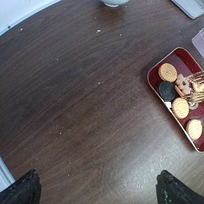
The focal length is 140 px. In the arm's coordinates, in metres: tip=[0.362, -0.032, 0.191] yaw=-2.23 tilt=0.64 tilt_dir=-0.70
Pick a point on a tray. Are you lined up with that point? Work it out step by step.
Tray: pixel (187, 64)
Where the gripper would land if it went straight down: (95, 153)
Offset right in the image ≈ 0.242 m
Offset up in the image ≈ 0.212 m
Image right, in the arm's axes = (cos(yaw), sin(yaw)) = (cos(-2.23), sin(-2.23)) = (-0.612, -0.790)
Image up, in the arm's axes = (-sin(yaw), cos(yaw)) = (0.790, -0.612)
Move = offset right · image right + offset up · image up = 0.242 · (-0.612, -0.790) + 0.212 · (0.790, -0.612) = (0.019, -0.321) m
Target = tip + move = (0.362, -0.032) + (0.019, -0.321) = (0.381, -0.353) m
Length of the move = √(0.019² + (-0.321)²) = 0.322 m
Lined up (within 0.02 m)? 0.322 ≥ 0.02, so no
